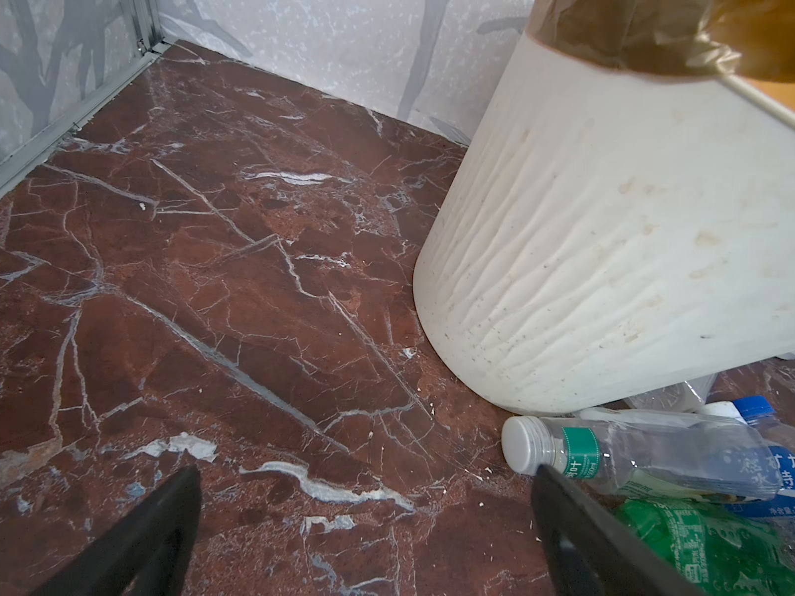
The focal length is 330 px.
1. Which side of the white cap at (527, 437) is its far side from the gripper, left or right, as the camera sees it? Format: JSON
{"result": "right"}
2. In the camera's view, would moving the gripper a little to the right bring it sideways nearer to the white cap at (527, 437)? Format: JSON
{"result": "yes"}
3. If the camera turned away from the plastic bottle at (636, 452) by mistake, from which edge of the view would the plastic bottle at (636, 452) leave, right or left? Format: JSON
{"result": "right"}
